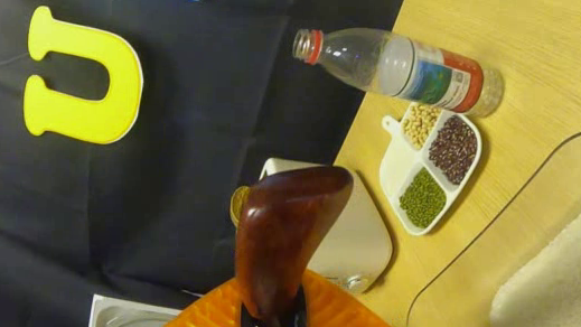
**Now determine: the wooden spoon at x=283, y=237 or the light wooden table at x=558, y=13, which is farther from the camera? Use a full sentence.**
Of the pair the wooden spoon at x=283, y=237 and the light wooden table at x=558, y=13, the one farther out is the light wooden table.

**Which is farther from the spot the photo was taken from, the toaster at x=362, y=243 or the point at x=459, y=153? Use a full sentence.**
Depth comparison of the toaster at x=362, y=243 and the point at x=459, y=153: the farther is the toaster at x=362, y=243.

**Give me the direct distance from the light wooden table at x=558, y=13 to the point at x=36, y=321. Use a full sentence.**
The light wooden table at x=558, y=13 and the point at x=36, y=321 sit about 138.8 centimeters from each other.

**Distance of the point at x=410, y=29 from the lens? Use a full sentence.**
From the viewpoint of this photo, the point at x=410, y=29 is 53.6 centimeters away.

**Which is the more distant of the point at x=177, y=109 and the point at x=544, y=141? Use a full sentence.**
Of the point at x=177, y=109 and the point at x=544, y=141, the camera is farther from the point at x=177, y=109.

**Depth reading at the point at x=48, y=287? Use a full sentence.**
The z-distance from the camera to the point at x=48, y=287 is 85.8 centimeters.

